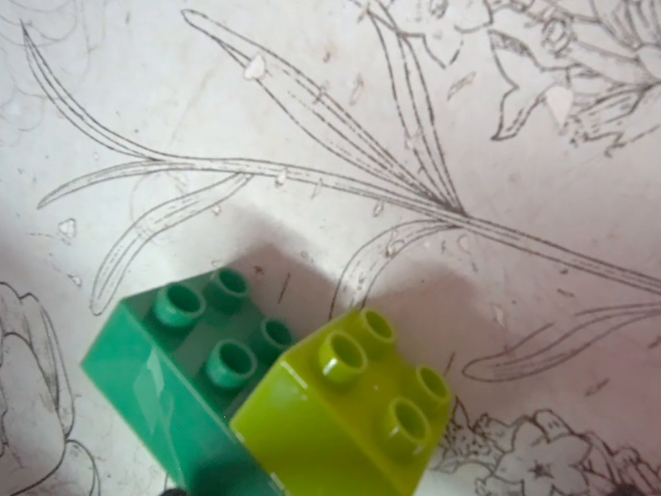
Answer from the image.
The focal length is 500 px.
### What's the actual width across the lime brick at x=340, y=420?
Approximately 3.1 cm.

